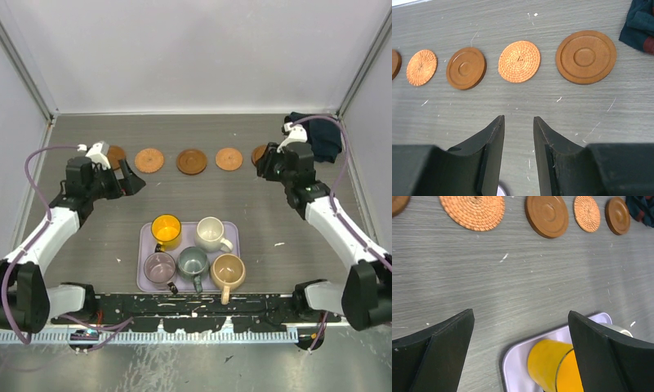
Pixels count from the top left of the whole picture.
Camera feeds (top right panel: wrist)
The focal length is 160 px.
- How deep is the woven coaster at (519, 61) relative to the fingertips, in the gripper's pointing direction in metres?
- Roughly 0.208 metres
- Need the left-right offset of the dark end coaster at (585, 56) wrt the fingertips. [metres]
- 0.127 metres right
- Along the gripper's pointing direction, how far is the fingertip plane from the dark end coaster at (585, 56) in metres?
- Roughly 0.181 metres
